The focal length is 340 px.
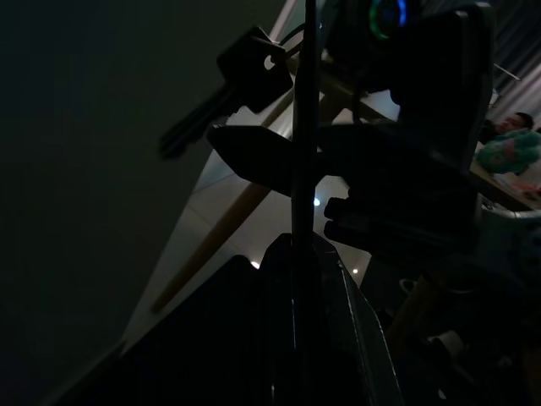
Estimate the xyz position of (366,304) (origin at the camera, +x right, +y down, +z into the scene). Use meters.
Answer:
(0.021, 0.023, 0.076)

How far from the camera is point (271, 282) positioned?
7.9 centimetres

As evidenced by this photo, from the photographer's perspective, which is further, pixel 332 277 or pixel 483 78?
pixel 483 78

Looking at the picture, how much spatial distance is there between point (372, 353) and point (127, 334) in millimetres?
904

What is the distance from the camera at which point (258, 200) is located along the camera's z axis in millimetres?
665

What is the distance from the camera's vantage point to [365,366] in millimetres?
64

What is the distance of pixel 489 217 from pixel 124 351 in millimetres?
852

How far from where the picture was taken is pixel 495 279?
237 millimetres

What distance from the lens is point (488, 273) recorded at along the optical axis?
0.235 metres

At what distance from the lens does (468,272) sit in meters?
0.240

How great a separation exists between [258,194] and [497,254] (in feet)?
1.520

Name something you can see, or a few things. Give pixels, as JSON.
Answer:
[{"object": "dark key", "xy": [229, 85]}]

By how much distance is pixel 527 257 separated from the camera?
22.8cm

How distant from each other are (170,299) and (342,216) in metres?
0.842

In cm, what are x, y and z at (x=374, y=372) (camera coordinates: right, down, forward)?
(1.9, 3.3, 6.4)

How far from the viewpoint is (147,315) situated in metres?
0.889
